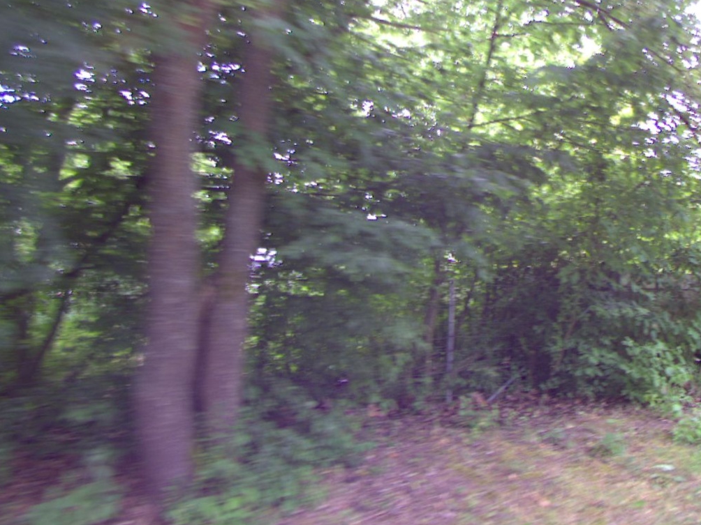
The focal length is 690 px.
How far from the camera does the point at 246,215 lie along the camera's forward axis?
13.9 ft

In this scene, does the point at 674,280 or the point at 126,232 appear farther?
the point at 674,280

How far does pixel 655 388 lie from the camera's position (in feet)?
20.1

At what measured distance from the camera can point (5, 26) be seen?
2.19 m

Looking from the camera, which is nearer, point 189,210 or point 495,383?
point 189,210

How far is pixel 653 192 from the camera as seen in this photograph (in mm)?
5471

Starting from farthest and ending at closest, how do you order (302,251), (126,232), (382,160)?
(126,232) → (382,160) → (302,251)

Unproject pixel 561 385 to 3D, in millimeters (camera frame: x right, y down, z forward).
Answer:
(2114, 1186, 6806)

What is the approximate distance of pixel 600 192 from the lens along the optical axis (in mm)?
6097

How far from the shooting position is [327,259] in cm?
340

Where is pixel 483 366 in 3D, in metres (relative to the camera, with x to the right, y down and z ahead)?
(1.30, 0.98, 6.70)

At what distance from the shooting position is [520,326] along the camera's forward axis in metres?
7.78

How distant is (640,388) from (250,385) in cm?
362

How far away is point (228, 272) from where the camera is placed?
3.48 metres

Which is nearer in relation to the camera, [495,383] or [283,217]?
[283,217]

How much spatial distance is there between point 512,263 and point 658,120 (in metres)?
2.06

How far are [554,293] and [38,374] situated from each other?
4967 millimetres

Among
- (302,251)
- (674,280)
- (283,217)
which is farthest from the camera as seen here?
(674,280)

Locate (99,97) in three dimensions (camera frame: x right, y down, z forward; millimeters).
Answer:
(-1141, -721, 3249)

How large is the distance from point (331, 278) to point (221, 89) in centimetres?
291

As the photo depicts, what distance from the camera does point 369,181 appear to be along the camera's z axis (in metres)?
4.36

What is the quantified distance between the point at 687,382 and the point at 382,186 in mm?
4261

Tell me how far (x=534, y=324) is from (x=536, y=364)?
700 millimetres
